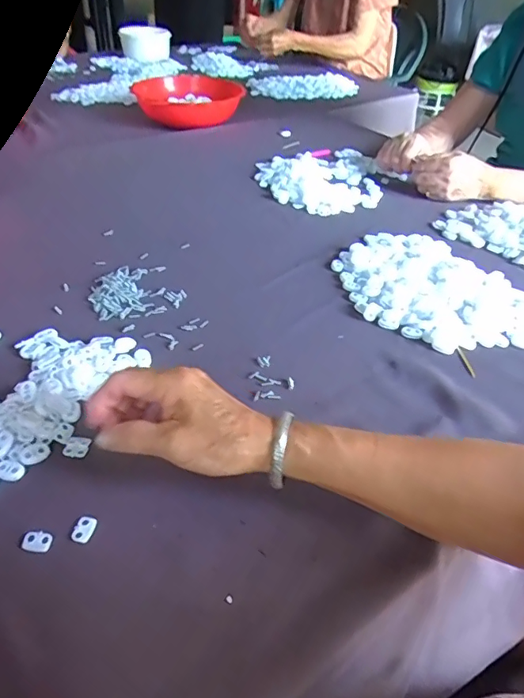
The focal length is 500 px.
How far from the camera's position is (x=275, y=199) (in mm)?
810

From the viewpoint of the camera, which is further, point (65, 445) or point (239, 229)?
point (239, 229)

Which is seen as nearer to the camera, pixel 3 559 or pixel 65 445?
pixel 3 559

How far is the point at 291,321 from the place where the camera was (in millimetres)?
561

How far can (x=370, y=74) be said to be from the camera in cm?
163.9

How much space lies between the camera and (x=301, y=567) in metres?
0.348

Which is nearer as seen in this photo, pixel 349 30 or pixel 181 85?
pixel 181 85

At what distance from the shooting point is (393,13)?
1.570 meters

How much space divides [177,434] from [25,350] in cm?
24.4

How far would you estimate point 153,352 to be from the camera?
1.656 feet

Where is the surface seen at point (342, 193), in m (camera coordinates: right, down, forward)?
(0.133, -0.257, 0.824)

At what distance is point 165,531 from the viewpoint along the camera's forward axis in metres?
0.359

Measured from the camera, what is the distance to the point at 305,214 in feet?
2.547

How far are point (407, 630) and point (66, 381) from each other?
1.105 ft

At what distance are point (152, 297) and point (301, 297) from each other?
0.572 ft

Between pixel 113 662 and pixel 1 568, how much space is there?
0.101 m

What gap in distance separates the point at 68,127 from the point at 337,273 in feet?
2.651

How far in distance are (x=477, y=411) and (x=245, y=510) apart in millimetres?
243

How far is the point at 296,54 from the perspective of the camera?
5.093ft

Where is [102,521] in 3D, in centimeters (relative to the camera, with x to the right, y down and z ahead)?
(-11.6, 12.5, 36.3)

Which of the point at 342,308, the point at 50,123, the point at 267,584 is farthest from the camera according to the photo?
the point at 50,123

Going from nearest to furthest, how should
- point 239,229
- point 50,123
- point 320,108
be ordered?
point 239,229 → point 50,123 → point 320,108

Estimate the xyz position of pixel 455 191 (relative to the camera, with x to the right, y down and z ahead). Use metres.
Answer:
(0.317, -0.257, 0.818)
